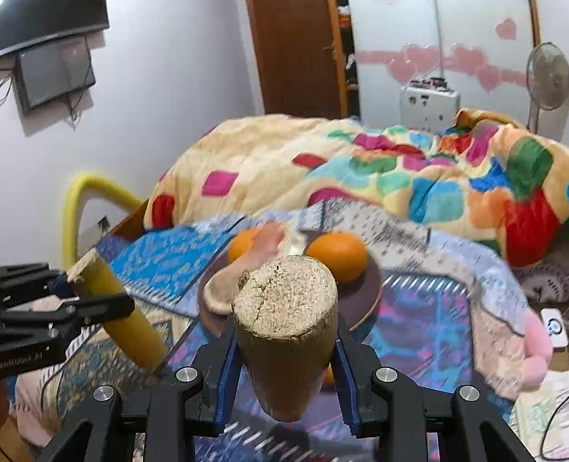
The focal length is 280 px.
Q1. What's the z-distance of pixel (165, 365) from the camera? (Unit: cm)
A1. About 23.1 centimeters

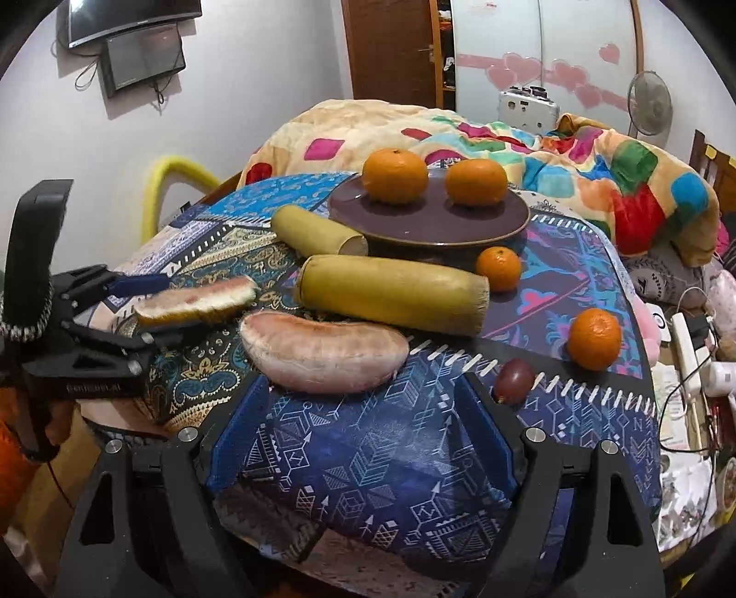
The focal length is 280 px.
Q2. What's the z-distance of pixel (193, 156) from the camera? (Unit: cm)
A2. About 109.0 centimeters

